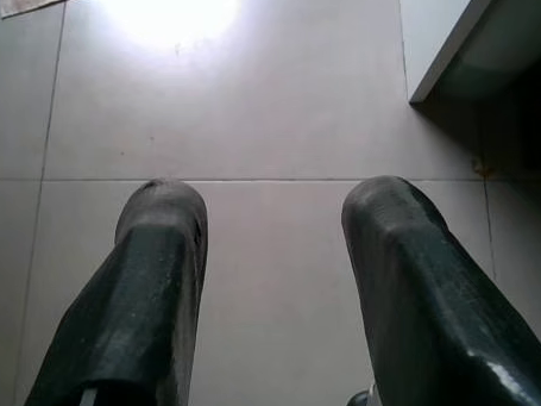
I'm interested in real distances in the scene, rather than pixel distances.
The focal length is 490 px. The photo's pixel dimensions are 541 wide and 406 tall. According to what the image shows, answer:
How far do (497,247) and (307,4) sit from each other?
0.410m

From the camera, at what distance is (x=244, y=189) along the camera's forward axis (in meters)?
0.623

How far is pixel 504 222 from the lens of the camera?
0.607 meters

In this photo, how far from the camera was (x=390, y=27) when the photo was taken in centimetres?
66.0

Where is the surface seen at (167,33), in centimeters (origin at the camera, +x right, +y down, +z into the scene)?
(-15.0, -24.4, 67.8)

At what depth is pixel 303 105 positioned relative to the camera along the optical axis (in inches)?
25.28

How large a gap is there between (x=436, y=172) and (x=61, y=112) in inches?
20.48

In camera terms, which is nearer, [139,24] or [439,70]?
[439,70]

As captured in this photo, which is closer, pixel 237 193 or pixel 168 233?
pixel 168 233

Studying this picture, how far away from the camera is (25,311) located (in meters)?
0.617

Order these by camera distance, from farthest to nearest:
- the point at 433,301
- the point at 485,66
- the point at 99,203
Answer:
the point at 99,203, the point at 485,66, the point at 433,301

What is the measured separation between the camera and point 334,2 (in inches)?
26.46

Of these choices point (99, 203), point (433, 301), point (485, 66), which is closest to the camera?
point (433, 301)

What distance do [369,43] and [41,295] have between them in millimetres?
554

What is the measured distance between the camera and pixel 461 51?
1.711 ft

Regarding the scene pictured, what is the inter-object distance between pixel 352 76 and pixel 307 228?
0.214 metres

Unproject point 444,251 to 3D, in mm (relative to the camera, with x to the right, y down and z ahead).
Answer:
(25, 7, 70)

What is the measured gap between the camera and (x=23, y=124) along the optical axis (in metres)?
0.675

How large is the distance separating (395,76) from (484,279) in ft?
2.037

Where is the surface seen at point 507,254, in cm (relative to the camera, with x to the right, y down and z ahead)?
(28.7, 6.2, 60.0)

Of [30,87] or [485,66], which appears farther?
[30,87]

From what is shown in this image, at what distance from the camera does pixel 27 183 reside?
0.655 metres

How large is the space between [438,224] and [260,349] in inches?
20.85
